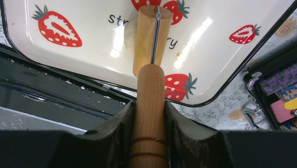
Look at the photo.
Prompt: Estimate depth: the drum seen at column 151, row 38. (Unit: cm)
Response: 17.4 cm

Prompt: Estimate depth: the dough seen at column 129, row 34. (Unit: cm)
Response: 21.5 cm

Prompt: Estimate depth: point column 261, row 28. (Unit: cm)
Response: 23.1 cm

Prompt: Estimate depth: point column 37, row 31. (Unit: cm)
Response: 21.4 cm

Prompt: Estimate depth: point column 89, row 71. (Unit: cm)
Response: 25.7 cm

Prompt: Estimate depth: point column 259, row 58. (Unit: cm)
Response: 27.2 cm

